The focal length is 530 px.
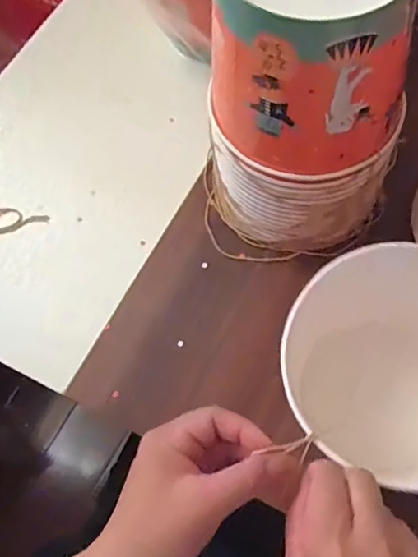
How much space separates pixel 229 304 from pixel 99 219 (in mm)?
164

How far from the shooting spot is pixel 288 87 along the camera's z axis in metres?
0.34

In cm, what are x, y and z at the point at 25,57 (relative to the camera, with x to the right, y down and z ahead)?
(-21.3, -26.1, 65.2)

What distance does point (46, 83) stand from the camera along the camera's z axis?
63.6cm

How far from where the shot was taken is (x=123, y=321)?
50.9 cm

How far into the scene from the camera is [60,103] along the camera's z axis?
0.62 m

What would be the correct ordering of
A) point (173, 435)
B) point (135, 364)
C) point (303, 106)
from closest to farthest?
point (173, 435) → point (303, 106) → point (135, 364)

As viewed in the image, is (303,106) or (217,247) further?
(217,247)

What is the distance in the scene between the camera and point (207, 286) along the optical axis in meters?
0.52

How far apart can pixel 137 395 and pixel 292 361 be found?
144mm

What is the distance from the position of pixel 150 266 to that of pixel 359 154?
0.766 feet

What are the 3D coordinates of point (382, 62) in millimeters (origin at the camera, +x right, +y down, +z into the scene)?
(115, -142, 339)

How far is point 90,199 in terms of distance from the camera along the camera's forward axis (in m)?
0.57

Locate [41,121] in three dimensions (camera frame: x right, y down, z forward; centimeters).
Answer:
(-18.4, -17.5, 61.4)

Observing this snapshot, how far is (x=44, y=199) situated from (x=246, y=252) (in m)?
0.22

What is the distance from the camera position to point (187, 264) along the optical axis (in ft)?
1.72

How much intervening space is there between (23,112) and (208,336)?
338mm

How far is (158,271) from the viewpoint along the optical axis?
1.730ft

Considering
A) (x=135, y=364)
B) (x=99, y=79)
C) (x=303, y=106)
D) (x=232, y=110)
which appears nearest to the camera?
(x=303, y=106)

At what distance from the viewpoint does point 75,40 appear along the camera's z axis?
68.0 cm

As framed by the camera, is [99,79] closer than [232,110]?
No

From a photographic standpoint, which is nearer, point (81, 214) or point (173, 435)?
point (173, 435)

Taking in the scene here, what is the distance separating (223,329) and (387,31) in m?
0.29
